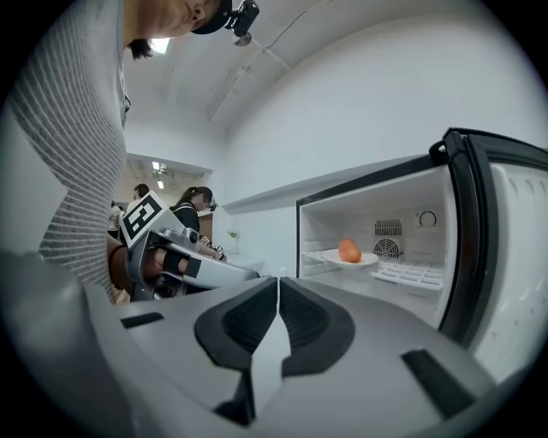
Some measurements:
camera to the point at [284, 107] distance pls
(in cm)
123 centimetres
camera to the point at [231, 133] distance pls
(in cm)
233 centimetres
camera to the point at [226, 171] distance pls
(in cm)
220 centimetres
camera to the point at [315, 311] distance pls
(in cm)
6 centimetres
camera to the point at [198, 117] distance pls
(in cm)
214 centimetres
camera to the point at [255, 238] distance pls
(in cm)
155 centimetres
